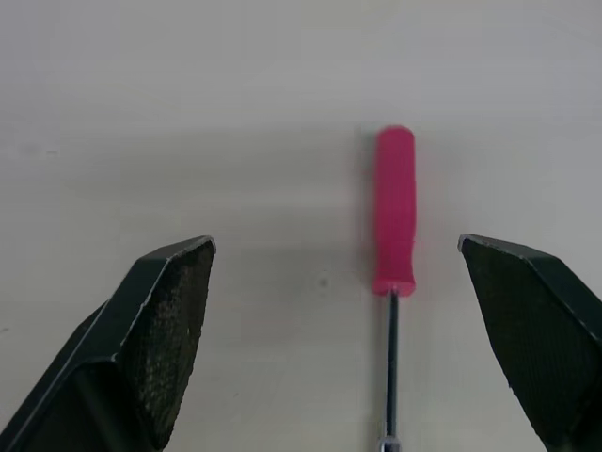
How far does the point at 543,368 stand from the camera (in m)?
0.07

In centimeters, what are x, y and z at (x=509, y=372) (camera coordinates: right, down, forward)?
(4.4, 3.2, 7.7)

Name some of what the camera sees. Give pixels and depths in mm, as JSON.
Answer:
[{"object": "pink screwdriver", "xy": [395, 212], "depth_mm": 173}]

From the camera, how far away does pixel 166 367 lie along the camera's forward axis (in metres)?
0.07

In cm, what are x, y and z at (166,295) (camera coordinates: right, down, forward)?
(-2.5, 1.4, 6.8)

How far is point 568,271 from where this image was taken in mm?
69

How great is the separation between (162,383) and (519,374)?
6.9 centimetres

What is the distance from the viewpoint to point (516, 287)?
0.07 m

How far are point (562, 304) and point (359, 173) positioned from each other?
14.2 cm

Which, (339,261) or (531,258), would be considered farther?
(339,261)

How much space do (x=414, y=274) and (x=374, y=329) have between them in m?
0.03

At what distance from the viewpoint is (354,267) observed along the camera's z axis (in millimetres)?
171

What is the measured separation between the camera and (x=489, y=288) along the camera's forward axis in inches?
3.35

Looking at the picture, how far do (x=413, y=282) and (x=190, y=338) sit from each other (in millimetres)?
104

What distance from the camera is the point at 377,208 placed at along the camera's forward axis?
0.18m

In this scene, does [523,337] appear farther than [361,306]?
No

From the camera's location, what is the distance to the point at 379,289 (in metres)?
0.16

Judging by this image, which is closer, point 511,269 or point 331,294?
point 511,269
